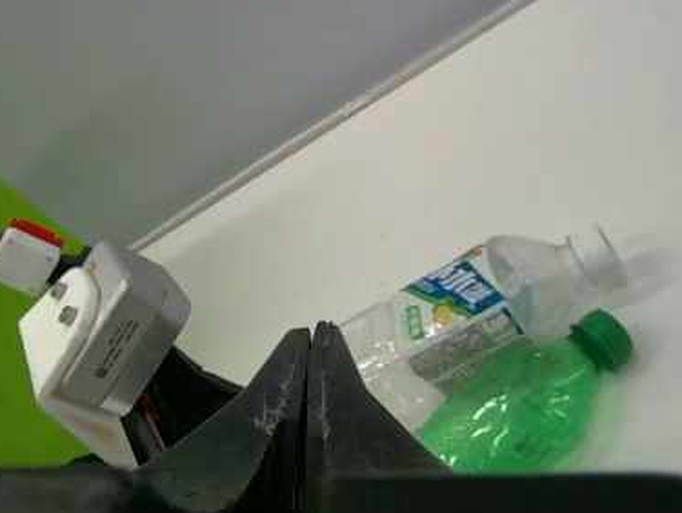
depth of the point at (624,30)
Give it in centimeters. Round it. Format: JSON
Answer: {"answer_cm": 55}
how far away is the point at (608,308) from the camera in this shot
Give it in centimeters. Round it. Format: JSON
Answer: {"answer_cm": 42}
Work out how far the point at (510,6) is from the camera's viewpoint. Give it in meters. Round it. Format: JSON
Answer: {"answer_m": 0.67}
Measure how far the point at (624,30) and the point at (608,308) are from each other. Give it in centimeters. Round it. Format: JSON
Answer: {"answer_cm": 25}
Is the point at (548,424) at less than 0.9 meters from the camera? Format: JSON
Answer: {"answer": true}
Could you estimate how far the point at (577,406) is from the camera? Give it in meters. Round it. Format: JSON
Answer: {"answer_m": 0.37}
